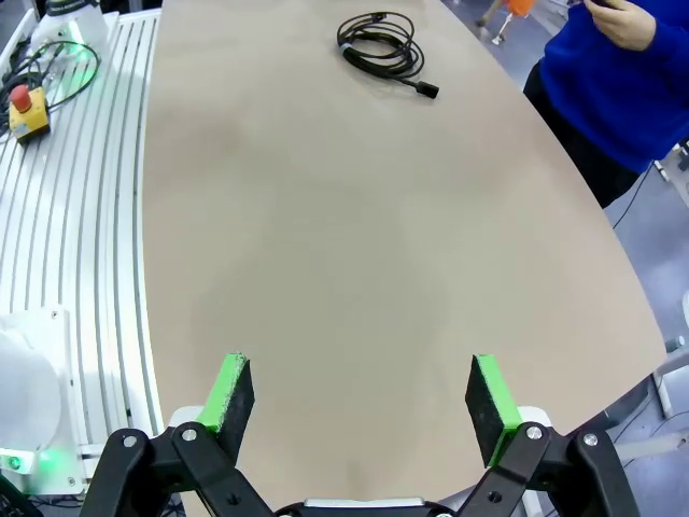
How far off is the point at <204, 401> from whoever took this picture? Reply in plain English.
Answer: Estimated at 28.9 cm.
hey which is further back, the point at <447, 187> or the point at <526, 144>
Reply in plain English.
Answer: My answer is the point at <526, 144>.
From the camera, how far is the red stop button at pixel <27, 103>? Reply in plain English.
Answer: Close to 47.6 cm.
